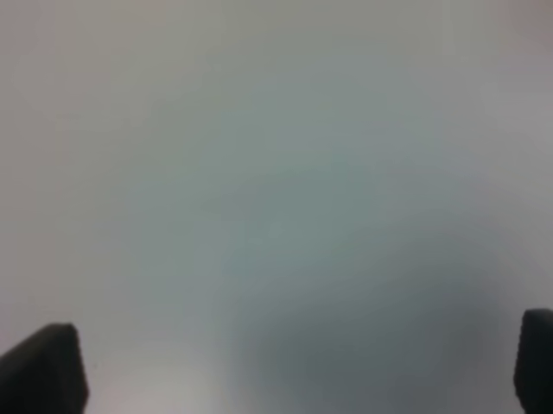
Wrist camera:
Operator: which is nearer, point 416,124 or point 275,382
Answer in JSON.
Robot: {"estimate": "point 275,382"}
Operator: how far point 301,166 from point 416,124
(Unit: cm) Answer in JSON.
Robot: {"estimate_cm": 8.7}
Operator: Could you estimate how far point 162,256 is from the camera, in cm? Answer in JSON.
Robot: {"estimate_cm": 33.5}
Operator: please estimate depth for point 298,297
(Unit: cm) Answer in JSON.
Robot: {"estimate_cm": 33.2}
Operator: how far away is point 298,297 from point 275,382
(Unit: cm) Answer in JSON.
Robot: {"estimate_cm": 5.2}
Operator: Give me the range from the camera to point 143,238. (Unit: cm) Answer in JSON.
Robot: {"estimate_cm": 33.7}
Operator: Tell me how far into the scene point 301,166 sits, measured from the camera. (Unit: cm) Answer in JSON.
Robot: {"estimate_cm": 35.8}
